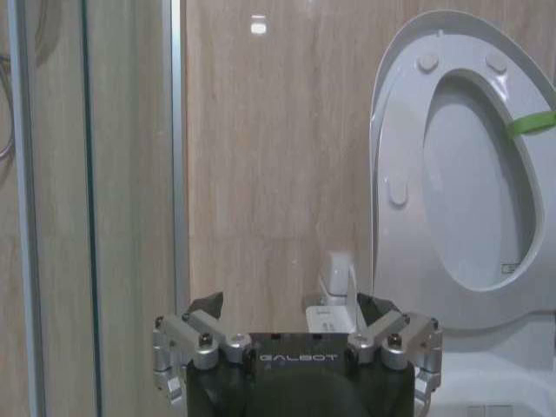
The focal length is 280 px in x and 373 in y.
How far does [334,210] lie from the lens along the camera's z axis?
0.830m

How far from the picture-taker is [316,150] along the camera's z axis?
0.818 meters

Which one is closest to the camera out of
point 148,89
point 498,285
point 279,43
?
point 498,285

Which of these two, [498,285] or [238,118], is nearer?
[498,285]

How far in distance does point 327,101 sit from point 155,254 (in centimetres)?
56.6

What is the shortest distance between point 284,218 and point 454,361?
1.561ft

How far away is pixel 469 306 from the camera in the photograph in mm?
488

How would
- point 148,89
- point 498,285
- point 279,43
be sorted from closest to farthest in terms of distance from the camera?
point 498,285 < point 148,89 < point 279,43

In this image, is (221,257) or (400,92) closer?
(400,92)

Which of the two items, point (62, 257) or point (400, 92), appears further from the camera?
point (62, 257)

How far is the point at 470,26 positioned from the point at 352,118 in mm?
320

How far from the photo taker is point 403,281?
47.8cm

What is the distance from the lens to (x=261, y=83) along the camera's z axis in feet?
2.635

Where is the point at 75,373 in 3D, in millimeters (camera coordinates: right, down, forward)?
(-576, 344, 790)

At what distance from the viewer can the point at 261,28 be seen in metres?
0.799

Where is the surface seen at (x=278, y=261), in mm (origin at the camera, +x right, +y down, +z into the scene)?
(-5, 111, 821)

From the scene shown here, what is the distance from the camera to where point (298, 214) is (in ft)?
2.701

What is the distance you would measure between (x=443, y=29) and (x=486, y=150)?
0.662ft

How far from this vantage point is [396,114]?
0.506 meters

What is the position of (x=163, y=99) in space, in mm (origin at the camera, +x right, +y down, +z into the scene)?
(-302, -217, 731)

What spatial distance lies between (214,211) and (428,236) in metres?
0.558

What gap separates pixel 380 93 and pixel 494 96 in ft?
0.717

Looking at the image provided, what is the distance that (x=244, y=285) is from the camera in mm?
817
